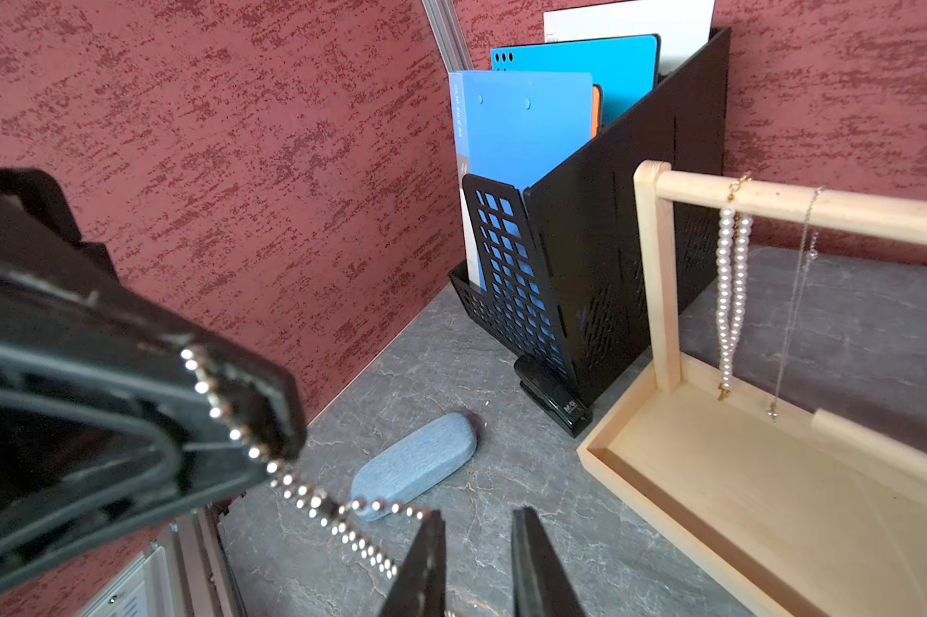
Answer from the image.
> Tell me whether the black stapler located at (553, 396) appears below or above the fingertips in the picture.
Above
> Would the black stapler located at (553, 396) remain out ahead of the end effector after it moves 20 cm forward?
Yes
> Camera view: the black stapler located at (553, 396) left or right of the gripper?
Right
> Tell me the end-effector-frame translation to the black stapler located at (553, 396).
8.2 cm to the right, then 18.2 cm down, then 28.4 cm forward
